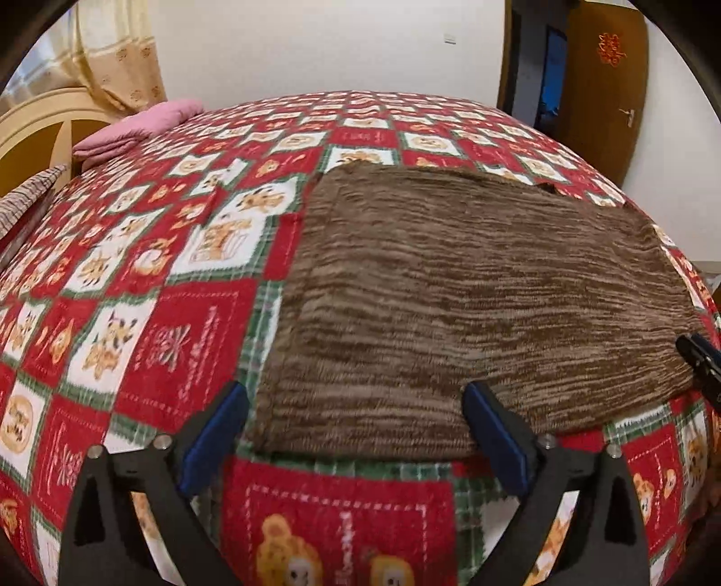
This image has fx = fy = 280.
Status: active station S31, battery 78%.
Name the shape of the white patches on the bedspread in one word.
Square
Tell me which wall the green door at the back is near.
The door is brown, not green.
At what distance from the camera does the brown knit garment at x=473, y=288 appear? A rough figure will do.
6 inches
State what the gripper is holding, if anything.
Nothing; the jaws are open.
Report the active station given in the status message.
The active station is S31.
